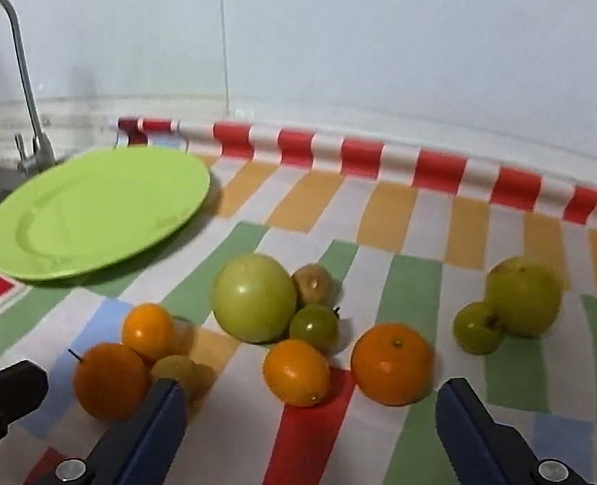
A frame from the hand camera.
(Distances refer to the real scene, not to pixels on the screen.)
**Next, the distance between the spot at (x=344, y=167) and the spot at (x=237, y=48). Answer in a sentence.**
I get 165 millimetres.

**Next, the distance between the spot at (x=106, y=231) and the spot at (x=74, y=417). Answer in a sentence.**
I get 178 millimetres.

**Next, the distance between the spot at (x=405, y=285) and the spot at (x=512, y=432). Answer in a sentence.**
I get 203 millimetres.

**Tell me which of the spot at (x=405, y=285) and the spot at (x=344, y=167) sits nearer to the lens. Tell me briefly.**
the spot at (x=405, y=285)

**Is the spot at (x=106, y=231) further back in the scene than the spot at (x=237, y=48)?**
No

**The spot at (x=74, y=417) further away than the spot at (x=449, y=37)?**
No

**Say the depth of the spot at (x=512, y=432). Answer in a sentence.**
It's about 81 millimetres away.

